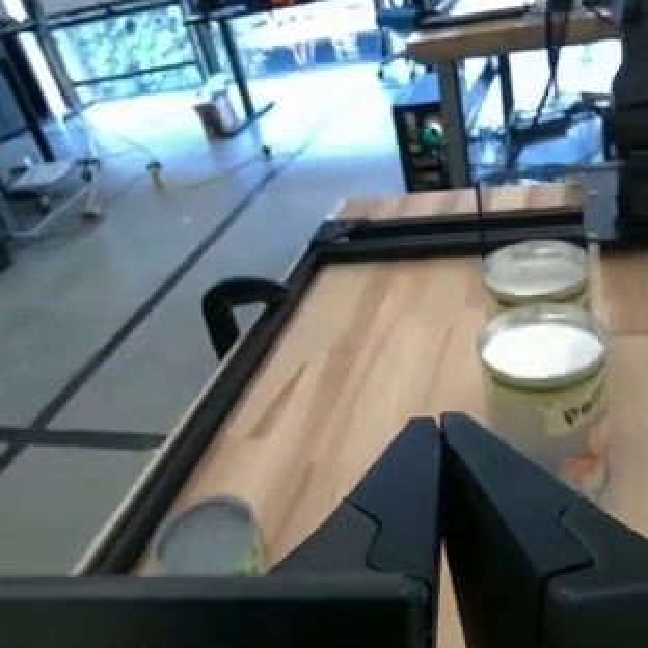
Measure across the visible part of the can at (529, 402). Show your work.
True span ≈ 6.0 cm
Edges: (486, 404), (604, 400)
Span in the image = sqrt((604 - 486)^2 + (404 - 400)^2) = 118 px
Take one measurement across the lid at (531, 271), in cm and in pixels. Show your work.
True span ≈ 6.1 cm
Edges: (484, 271), (586, 271)
Span in the image = 586 - 484 = 102 px
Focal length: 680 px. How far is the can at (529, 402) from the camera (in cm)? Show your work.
Depth = focal length * true span / span in the image = 680 * 6.0 / 118 = 34.6 cm
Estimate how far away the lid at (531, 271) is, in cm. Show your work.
Depth = focal length * true span / span in the image = 680 * 6.1 / 102 = 40.7 cm
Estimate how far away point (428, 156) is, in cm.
264.1
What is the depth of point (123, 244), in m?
3.124
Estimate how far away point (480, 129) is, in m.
2.778
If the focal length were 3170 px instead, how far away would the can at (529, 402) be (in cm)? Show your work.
Depth = focal length * true span / span in the image = 3170 * 6.0 / 118 = 161.2 cm
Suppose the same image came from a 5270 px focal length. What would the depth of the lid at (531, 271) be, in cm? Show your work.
Depth = focal length * true span / span in the image = 5270 * 6.1 / 102 = 315.2 cm
